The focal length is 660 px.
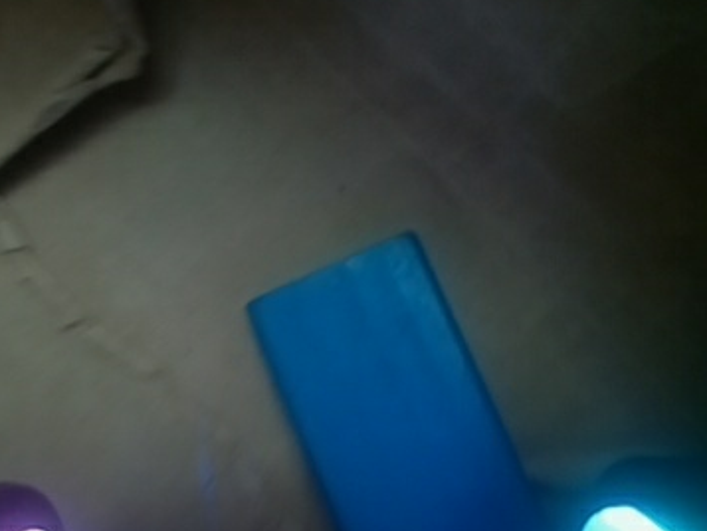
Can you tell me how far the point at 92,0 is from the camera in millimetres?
109

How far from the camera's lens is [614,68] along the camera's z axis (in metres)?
0.112

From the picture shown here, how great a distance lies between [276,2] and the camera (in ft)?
0.364

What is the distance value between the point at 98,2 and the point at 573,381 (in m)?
0.102

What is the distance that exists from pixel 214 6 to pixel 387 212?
0.046 metres

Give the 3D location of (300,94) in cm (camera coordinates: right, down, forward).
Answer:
(-0.9, -2.9, 11.1)

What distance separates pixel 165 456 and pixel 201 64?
0.219 feet

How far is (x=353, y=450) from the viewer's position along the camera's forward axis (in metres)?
0.101

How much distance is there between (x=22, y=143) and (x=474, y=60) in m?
0.078

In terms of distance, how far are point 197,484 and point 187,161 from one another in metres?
0.055

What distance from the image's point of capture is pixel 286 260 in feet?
0.358

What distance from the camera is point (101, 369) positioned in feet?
0.353

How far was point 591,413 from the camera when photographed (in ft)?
0.354

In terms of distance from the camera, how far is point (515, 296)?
0.358 feet

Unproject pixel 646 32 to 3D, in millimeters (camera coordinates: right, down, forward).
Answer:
(49, -39, 112)

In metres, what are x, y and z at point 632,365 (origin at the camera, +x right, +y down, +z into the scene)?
(0.046, 0.016, 0.109)

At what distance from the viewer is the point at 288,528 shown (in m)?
0.107
